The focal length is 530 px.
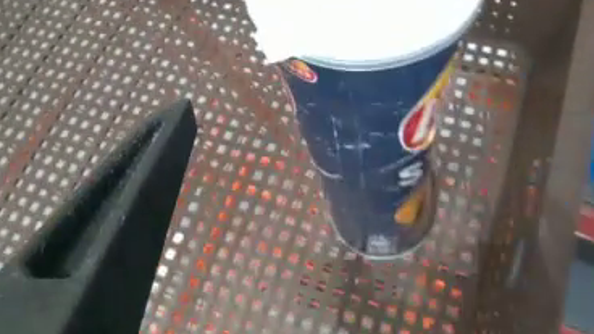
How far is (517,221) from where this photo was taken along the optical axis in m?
0.264

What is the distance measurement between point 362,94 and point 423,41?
24mm

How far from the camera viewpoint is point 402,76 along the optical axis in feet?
0.458

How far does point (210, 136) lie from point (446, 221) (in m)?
0.172

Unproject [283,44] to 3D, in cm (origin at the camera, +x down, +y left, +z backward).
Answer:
(-3.2, 0.3, -14.0)

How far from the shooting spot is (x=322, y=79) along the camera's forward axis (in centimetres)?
14.7

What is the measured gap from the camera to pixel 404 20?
133mm

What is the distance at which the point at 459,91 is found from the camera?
35.4cm

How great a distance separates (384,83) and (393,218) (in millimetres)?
116

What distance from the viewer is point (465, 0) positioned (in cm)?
13.2

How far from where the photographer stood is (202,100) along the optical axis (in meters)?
0.397

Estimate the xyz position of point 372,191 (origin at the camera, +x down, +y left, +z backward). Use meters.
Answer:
(0.010, -0.031, -0.213)

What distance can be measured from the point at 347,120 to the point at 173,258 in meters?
0.215

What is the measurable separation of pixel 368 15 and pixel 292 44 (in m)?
0.021

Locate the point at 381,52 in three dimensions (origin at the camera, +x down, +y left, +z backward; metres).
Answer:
(-0.029, -0.022, -0.132)

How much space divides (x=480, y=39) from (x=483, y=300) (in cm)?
18.5

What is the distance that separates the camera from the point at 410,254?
1.031 ft

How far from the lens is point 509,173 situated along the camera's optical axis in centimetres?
31.3
